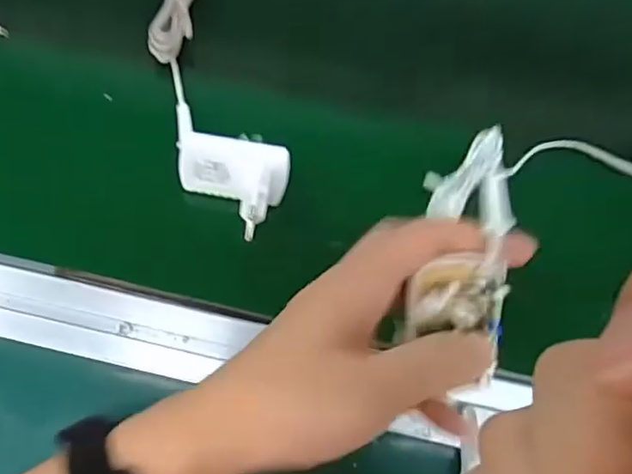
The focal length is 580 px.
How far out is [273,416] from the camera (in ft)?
0.697

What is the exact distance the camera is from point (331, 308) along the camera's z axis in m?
0.228

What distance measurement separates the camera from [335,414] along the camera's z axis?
8.41 inches

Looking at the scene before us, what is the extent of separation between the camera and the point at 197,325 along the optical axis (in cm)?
32.0

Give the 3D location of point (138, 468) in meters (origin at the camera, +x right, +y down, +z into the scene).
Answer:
(-0.068, 0.087, 0.202)

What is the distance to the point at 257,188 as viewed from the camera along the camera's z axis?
31.1 centimetres

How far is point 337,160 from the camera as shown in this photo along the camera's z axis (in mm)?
438

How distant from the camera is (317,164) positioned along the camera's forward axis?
0.433 m

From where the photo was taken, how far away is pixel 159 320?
1.041 ft

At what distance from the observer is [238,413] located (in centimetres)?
21.2
